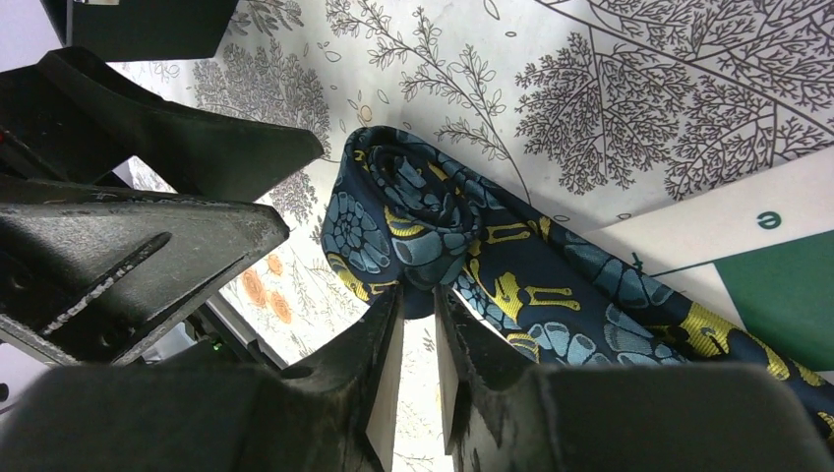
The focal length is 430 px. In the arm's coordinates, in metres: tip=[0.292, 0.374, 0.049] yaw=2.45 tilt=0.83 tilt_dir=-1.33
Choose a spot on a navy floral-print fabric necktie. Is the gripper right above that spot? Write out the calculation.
Navy floral-print fabric necktie: pixel (424, 228)
Going straight down, the gripper lands at: (420, 292)
Offset right in the image ~ 0.001 m
Offset up in the image ~ 0.024 m
Image right, in the arm's axes = (cos(yaw), sin(yaw)) = (cos(2.45), sin(2.45)) = (-0.770, 0.638)
Image up, in the arm's axes = (-sin(yaw), cos(yaw)) = (-0.638, -0.770)
Move = offset right * image right + offset up * image up = 0.001 * (-0.770, 0.638) + 0.024 * (-0.638, -0.770) = (-0.016, -0.018) m
Goal = tip + move = (0.292, 0.374) + (-0.016, -0.018) = (0.276, 0.356) m
Distance to move = sqrt((-0.016)**2 + (-0.018)**2) = 0.024 m
Lined up (within 0.02 m)? 0.024 >= 0.02, so no
